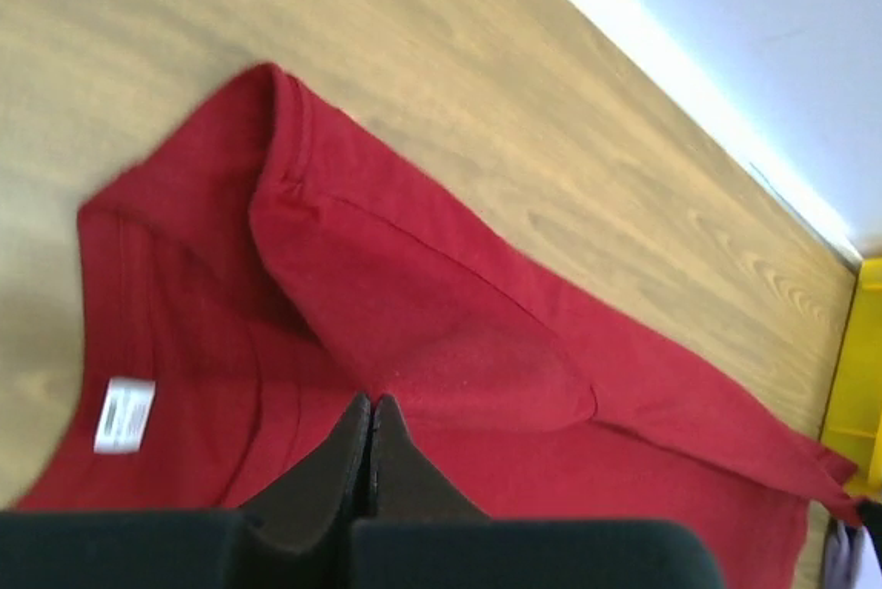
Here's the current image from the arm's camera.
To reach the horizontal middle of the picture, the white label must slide right.
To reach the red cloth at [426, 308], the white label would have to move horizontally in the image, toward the right.
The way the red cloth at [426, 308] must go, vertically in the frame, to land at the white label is down.
